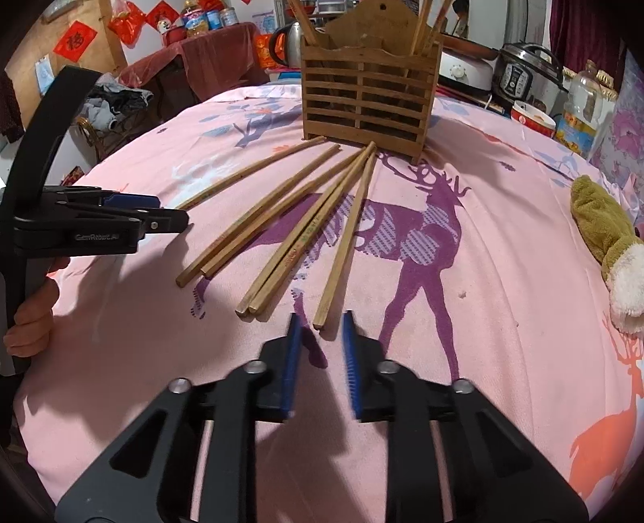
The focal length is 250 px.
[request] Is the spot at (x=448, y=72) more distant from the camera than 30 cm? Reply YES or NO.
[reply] YES
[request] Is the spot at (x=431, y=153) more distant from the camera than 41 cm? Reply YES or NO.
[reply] NO
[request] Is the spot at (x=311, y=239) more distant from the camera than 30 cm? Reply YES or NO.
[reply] NO
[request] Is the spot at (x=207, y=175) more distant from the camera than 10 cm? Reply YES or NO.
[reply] YES
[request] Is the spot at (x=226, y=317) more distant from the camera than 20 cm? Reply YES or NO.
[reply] NO
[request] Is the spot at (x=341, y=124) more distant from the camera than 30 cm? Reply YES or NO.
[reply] NO
